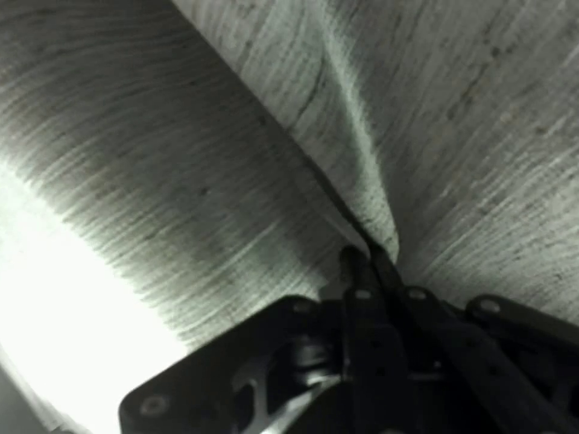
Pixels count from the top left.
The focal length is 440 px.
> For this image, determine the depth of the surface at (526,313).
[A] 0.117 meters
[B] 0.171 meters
A
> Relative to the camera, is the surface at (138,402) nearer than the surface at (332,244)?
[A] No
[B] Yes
B
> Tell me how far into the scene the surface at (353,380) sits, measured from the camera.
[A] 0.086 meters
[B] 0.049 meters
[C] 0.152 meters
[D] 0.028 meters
A
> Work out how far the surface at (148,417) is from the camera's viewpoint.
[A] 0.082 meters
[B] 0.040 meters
A
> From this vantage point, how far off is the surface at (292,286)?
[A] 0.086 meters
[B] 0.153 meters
B
